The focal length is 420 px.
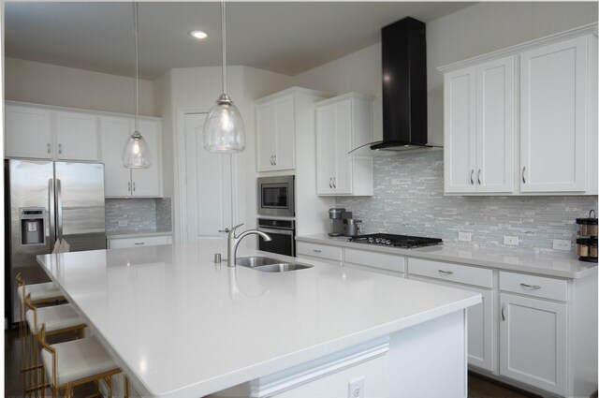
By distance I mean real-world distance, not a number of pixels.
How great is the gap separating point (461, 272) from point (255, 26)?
108 inches

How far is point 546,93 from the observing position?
8.59 ft

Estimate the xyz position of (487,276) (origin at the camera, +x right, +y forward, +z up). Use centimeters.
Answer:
(122, 270, -51)

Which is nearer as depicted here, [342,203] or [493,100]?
[493,100]

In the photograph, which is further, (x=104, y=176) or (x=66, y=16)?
(x=104, y=176)

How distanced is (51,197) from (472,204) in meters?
3.95

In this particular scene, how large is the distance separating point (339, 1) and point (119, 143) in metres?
3.14

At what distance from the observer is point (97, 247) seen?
443 cm

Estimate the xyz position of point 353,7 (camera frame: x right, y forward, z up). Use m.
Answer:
(0.44, 3.40, 1.57)

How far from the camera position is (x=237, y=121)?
6.84 feet

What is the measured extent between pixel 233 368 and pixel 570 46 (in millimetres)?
2674

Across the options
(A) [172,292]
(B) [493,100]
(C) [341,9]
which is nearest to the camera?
(A) [172,292]

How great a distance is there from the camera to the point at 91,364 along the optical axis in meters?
1.70

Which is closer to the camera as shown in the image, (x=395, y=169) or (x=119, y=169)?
(x=395, y=169)

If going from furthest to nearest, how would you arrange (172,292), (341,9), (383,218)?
(383,218) > (341,9) > (172,292)

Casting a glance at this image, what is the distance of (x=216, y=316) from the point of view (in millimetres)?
1492

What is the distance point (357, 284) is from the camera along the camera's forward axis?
197 centimetres

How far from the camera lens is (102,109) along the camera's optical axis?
5.16 meters

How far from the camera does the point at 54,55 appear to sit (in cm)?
451

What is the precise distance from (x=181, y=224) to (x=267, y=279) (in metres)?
3.10

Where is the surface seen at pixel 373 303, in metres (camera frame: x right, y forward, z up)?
(0.29, 1.62, -0.41)

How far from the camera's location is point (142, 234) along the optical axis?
193 inches

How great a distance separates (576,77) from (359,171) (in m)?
2.01
